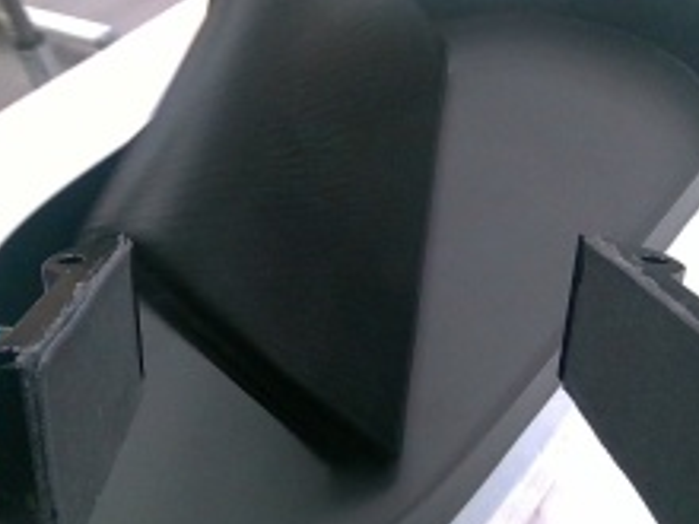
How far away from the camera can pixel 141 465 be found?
18.5 centimetres

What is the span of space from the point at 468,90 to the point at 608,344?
0.21m

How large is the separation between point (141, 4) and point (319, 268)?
1806 millimetres

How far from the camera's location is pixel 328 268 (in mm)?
183

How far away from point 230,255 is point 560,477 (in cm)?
9.8

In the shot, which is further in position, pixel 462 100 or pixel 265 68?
pixel 462 100

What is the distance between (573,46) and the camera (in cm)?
30.1

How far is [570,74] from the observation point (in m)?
0.29

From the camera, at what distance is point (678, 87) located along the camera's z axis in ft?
0.89

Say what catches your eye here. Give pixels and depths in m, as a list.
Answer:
- black wallet [293, 195]: 0.180 m

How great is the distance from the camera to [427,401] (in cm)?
19.2

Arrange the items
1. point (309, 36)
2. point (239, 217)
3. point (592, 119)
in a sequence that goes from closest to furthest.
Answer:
1. point (239, 217)
2. point (309, 36)
3. point (592, 119)

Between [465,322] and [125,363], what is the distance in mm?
130

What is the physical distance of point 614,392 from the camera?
0.10 metres

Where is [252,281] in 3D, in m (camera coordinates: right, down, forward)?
(-0.023, 0.004, 0.159)

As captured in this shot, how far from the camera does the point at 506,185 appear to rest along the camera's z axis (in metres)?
0.25

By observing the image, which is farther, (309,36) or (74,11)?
(74,11)

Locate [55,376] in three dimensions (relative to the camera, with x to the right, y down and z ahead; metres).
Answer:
(-0.032, 0.012, 0.072)
